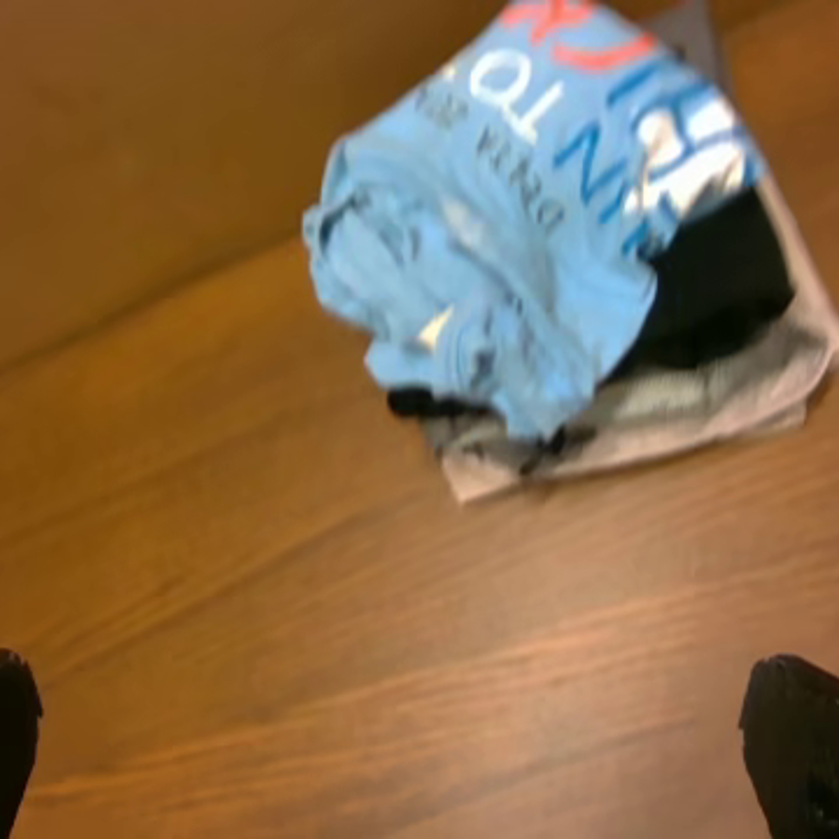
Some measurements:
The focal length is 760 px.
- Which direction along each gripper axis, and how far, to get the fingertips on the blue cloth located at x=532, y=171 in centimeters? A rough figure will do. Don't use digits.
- right eight centimetres / up two centimetres / forward thirty-six centimetres
